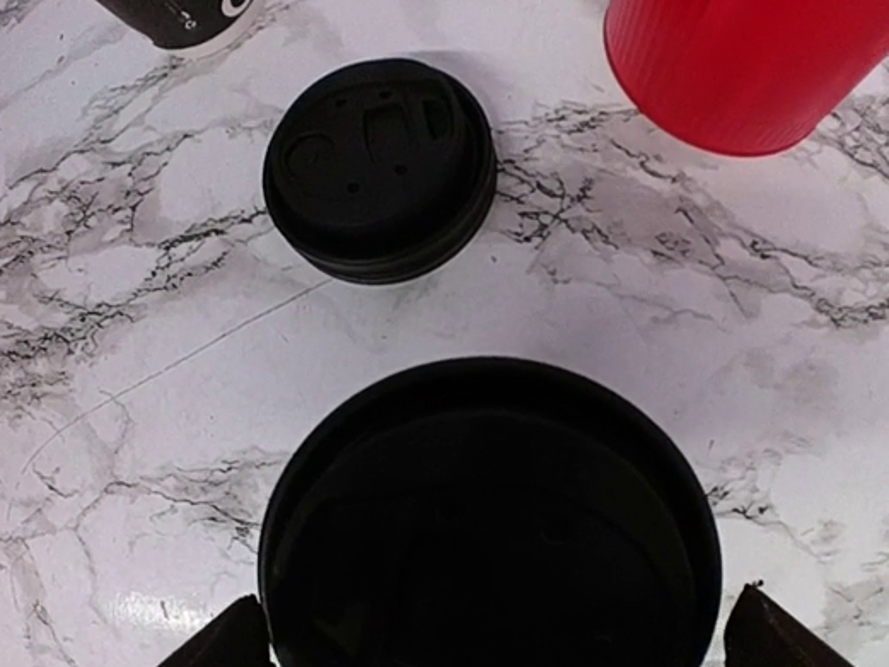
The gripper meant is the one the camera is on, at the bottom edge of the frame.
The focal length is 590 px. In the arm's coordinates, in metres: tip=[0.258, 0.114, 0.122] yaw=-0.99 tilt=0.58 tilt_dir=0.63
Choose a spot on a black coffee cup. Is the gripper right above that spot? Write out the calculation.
Black coffee cup: pixel (490, 558)
Spot straight below the gripper: (499, 636)
Gap right in the picture ≈ -0.001 m
Gap up in the picture ≈ 0.016 m
Picture right, in the arm's axes = (cos(yaw), sin(yaw)) = (cos(-0.99), sin(-0.99)) = (0.549, -0.836)
Picture up, in the arm's axes = (-sin(yaw), cos(yaw)) = (0.836, 0.549)
Move = gap right · picture right + gap up · picture up = -0.001 · (0.549, -0.836) + 0.016 · (0.836, 0.549) = (0.013, 0.010) m
New position = tip + move = (0.258, 0.114) + (0.013, 0.010) = (0.271, 0.124) m
Distance to move = √(0.013² + 0.010²) = 0.016 m
Lined up (within 0.02 m)? 0.016 < 0.02, so yes
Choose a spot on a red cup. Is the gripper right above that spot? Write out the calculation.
Red cup: pixel (780, 28)
Spot straight below the gripper: (499, 636)
Gap right in the picture ≈ 0.080 m
Gap up in the picture ≈ 0.141 m
Picture right, in the arm's axes = (cos(yaw), sin(yaw)) = (cos(-0.99), sin(-0.99)) = (0.549, -0.836)
Picture up, in the arm's axes = (-sin(yaw), cos(yaw)) = (0.836, 0.549)
Move = gap right · picture right + gap up · picture up = 0.080 · (0.549, -0.836) + 0.141 · (0.836, 0.549) = (0.162, 0.011) m
New position = tip + move = (0.258, 0.114) + (0.162, 0.011) = (0.420, 0.125) m
Distance to move = √(0.162² + 0.011²) = 0.162 m
Lined up (within 0.02 m)? 0.162 ≥ 0.02, so no
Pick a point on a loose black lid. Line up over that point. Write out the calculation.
Loose black lid: pixel (379, 169)
Spot straight below the gripper: (499, 636)
Gap right in the picture ≈ -0.042 m
Gap up in the picture ≈ 0.121 m
Picture right, in the arm's axes = (cos(yaw), sin(yaw)) = (cos(-0.99), sin(-0.99)) = (0.549, -0.836)
Picture up, in the arm's axes = (-sin(yaw), cos(yaw)) = (0.836, 0.549)
Move = gap right · picture right + gap up · picture up = -0.042 · (0.549, -0.836) + 0.121 · (0.836, 0.549) = (0.078, 0.102) m
New position = tip + move = (0.258, 0.114) + (0.078, 0.102) = (0.336, 0.216) m
Distance to move = √(0.078² + 0.102²) = 0.128 m
Lined up to begin with (within 0.02 m)? 0.128 ≥ 0.02, so no
